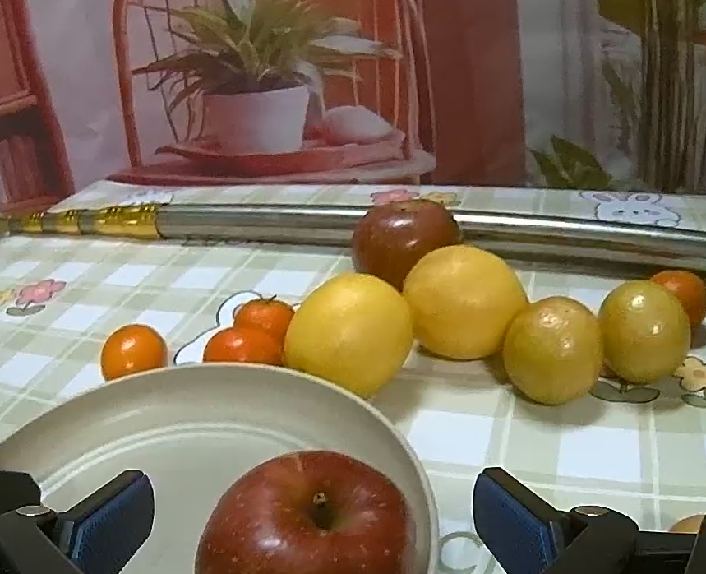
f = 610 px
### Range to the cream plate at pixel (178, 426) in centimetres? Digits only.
26.9

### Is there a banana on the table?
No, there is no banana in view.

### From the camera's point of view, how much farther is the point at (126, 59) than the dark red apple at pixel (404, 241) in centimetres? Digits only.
42.5

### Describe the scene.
A gripper is over a table with a checked cloth, where a red apple sits on a pale plate. Behind it are another apple, yellow and greenish-yellow round fruits, and small orange ones, with a shiny metal tube lying across the table. The backdrop shows a potted plant on a red chair.

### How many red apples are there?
Two red apples.

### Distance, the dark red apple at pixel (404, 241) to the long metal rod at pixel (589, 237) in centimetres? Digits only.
12.6

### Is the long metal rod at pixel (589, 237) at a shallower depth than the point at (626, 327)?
no

